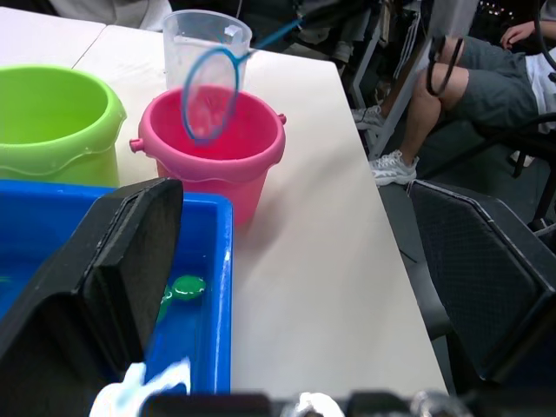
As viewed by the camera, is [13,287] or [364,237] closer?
[13,287]

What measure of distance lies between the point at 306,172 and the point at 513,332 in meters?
0.35

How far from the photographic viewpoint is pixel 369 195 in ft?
1.31

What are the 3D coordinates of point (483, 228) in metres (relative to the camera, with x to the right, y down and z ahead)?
(0.042, 0.005, 0.068)

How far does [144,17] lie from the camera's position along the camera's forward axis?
87.5 cm

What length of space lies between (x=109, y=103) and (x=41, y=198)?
0.290ft

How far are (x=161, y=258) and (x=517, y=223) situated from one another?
0.250ft

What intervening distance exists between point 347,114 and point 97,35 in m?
0.44

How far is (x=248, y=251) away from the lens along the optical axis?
313 mm

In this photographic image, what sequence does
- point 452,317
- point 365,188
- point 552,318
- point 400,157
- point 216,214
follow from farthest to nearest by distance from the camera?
point 400,157, point 365,188, point 216,214, point 452,317, point 552,318

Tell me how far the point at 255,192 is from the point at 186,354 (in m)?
0.14

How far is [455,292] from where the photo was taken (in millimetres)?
76

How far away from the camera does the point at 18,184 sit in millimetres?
217

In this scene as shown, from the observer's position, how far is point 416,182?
98mm

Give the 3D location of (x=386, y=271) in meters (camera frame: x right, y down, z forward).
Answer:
(0.105, 0.064, 0.327)

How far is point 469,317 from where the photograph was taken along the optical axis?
0.07 meters

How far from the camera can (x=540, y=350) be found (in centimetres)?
5.9

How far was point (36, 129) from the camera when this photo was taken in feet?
0.92

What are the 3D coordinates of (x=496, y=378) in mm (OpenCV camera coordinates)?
(44, 35, 67)

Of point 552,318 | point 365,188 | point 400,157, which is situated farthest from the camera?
point 400,157

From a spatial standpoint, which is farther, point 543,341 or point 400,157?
point 400,157

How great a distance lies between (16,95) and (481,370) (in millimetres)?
338
